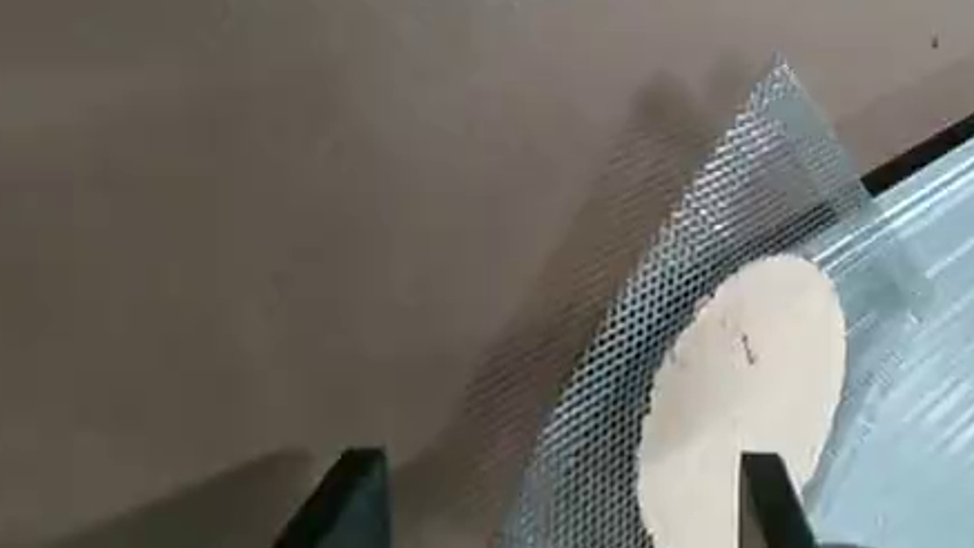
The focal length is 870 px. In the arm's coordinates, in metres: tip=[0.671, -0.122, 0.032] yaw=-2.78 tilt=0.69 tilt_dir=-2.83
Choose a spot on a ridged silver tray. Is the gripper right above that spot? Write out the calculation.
Ridged silver tray: pixel (972, 464)
Where the gripper would land: (476, 427)
Error right in the image ≈ 0.211 m
Error up in the image ≈ -0.073 m
Image right, in the arm's axes = (cos(yaw), sin(yaw)) = (cos(-2.78), sin(-2.78)) = (-0.935, -0.354)
Image up, in the arm's axes = (-sin(yaw), cos(yaw)) = (0.354, -0.935)
Move = error right × image right + error up × image up = 0.211 × (-0.935, -0.354) + (-0.073) × (0.354, -0.935) = (-0.223, -0.006) m
New position = tip + move = (0.671, -0.122) + (-0.223, -0.006) = (0.448, -0.128) m
Length of the move = √((-0.223)² + (-0.006)²) = 0.223 m
Lined up (within 0.02 m)? 0.223 ≥ 0.02, so no
